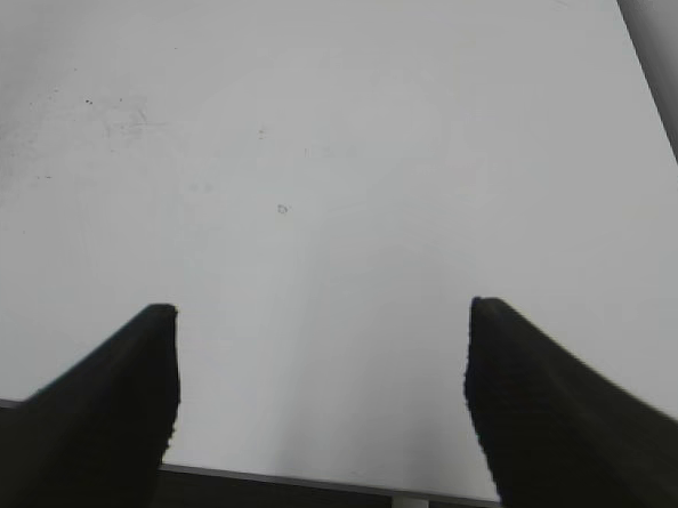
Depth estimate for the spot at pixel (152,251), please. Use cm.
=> Approximately 37.6 cm
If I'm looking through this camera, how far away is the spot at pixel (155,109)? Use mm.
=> Approximately 450 mm
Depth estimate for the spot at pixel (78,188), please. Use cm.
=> Approximately 39.9 cm
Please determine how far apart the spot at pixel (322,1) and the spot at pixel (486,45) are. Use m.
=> Approximately 0.165 m
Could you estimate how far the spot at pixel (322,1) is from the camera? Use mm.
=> Approximately 544 mm
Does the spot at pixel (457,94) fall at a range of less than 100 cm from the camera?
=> Yes
